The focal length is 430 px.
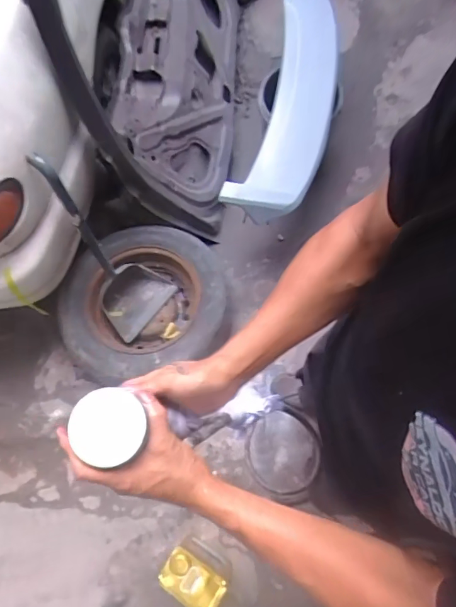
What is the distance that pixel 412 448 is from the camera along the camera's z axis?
30.7cm

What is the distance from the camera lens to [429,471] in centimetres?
28.9

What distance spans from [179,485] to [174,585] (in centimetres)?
79.6

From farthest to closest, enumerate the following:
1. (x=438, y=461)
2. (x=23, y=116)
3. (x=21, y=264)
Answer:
(x=21, y=264) → (x=23, y=116) → (x=438, y=461)

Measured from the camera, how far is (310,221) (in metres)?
1.73

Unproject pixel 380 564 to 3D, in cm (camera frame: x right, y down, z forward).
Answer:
(13.7, 23.5, 37.7)

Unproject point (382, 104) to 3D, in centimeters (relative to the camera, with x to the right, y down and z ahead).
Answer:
(65.0, -83.5, 186.7)

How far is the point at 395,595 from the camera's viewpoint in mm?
351

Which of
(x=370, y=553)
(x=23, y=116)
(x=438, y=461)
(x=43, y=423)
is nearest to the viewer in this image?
(x=438, y=461)

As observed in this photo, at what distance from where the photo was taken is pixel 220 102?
1691 mm

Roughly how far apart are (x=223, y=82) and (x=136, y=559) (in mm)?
1777

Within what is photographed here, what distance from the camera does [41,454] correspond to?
55.37 inches

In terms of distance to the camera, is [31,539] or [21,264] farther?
[31,539]

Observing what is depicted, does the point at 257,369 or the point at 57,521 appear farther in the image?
the point at 57,521

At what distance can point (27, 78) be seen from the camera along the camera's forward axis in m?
0.98

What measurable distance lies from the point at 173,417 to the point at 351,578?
250mm

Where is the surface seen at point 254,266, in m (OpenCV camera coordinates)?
(0.098, -0.140, 1.633)

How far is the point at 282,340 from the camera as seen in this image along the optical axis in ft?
1.64

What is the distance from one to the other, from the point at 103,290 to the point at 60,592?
0.95 metres

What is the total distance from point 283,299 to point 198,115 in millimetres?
1275

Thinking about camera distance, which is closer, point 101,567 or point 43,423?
point 101,567

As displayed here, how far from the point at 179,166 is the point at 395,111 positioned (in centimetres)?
99.2

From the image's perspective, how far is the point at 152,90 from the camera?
147.3 centimetres
